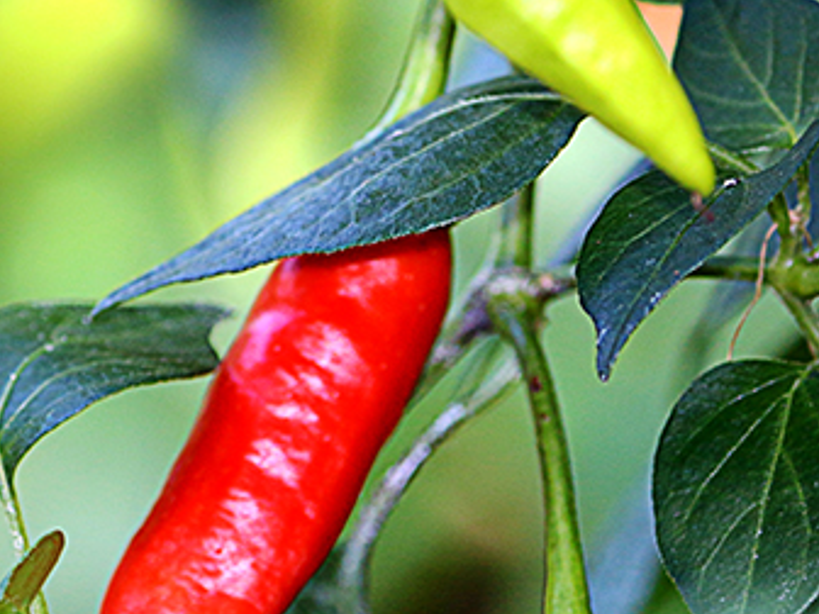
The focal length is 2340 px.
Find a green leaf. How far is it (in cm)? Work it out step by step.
Pixel: (391, 183)
Edge pixels: (98, 305), (576, 110)
Size in the image = sqrt((576 - 98)^2 + (305 - 110)^2) = 516 px
True size: about 4.6 cm
Distance = focal length * true size / size in the image = 2340 * 4.6 / 516 = 20.9 cm
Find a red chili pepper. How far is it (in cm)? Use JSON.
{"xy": [249, 498], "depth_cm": 22.7}
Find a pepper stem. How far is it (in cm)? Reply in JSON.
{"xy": [552, 456], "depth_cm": 22.5}
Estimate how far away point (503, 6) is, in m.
0.18
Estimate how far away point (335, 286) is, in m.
0.23
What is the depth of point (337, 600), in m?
0.25
